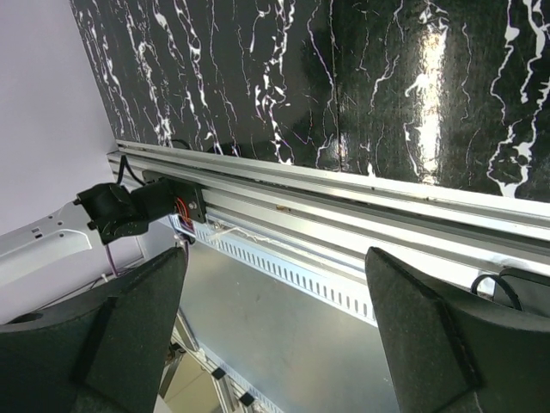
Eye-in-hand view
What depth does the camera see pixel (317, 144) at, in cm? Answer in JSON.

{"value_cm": 32.9}

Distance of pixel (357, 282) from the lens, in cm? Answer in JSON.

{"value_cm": 35.9}

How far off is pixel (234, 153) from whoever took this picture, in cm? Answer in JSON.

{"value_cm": 43.1}

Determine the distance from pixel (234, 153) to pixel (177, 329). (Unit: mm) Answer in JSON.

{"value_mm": 658}

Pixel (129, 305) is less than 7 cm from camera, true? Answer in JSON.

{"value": false}

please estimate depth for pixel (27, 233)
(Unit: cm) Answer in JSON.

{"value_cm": 45.1}

